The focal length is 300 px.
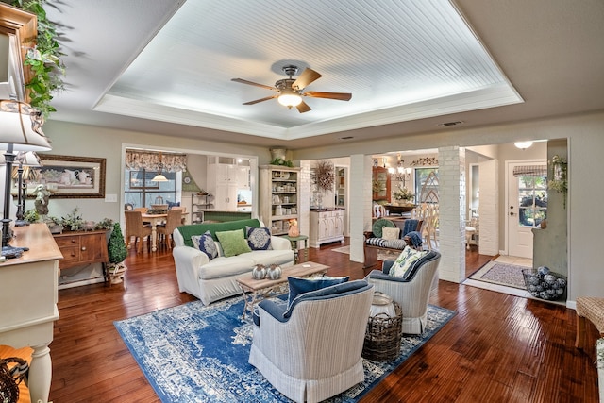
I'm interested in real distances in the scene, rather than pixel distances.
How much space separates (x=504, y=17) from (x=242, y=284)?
3.05 m

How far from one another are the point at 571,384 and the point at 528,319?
1.27 m

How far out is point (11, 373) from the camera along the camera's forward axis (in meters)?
1.11

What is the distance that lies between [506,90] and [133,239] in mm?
8624

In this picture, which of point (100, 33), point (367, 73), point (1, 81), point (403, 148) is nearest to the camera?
point (1, 81)

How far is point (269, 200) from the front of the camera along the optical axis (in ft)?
21.5

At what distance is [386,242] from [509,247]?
322 cm

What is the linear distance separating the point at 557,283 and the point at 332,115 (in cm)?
391

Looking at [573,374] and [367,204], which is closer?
[573,374]

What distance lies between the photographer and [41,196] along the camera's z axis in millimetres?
3758

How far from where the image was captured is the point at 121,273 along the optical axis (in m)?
4.52

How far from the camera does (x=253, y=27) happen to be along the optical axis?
94.0 inches

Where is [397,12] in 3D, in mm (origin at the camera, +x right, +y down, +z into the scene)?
(682, -1344, 2160)

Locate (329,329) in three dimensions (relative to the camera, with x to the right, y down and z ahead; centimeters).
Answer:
(17, 81, 191)

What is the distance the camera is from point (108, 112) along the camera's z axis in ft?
12.3

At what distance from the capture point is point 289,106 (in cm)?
322

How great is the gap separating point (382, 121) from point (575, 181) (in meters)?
2.45

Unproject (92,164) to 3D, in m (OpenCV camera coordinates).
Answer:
(-3.18, -0.56, 4.62)

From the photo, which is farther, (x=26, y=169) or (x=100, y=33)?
(x=26, y=169)

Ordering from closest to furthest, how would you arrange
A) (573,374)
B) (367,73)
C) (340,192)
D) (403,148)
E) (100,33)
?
(100,33), (573,374), (367,73), (403,148), (340,192)

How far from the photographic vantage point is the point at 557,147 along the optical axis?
409 cm

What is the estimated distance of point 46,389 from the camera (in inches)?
59.1

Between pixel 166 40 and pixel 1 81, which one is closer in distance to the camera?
pixel 1 81
